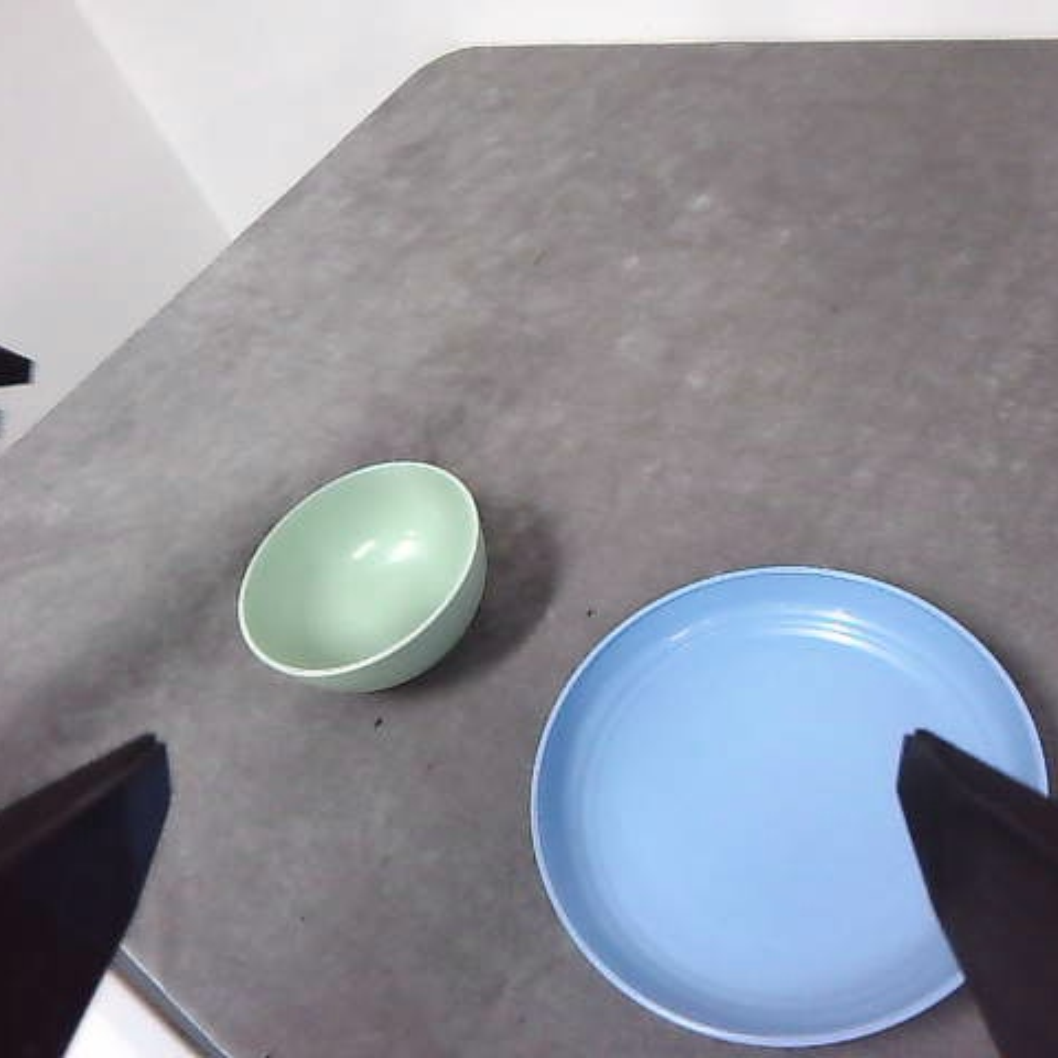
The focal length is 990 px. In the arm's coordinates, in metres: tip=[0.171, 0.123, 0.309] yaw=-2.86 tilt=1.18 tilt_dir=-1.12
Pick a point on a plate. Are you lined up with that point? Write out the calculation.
Plate: pixel (790, 803)
Where the gripper would land if lowered straight down: below the picture
Offset right in the picture ≈ 0.002 m
Offset up in the picture ≈ 0.140 m
Picture right, in the arm's axes = (cos(yaw), sin(yaw)) = (cos(-2.86), sin(-2.86)) = (-0.961, -0.278)
Picture up, in the arm's axes = (-sin(yaw), cos(yaw)) = (0.278, -0.961)
Move = offset right × picture right + offset up × picture up = 0.002 × (-0.961, -0.278) + 0.140 × (0.278, -0.961) = (0.037, -0.135) m
Target = tip + move = (0.171, 0.123) + (0.037, -0.135) = (0.208, -0.012) m
Distance to move = √(0.037² + (-0.135)²) = 0.140 m
Lined up (within 0.02 m)? 0.140 ≥ 0.02, so no
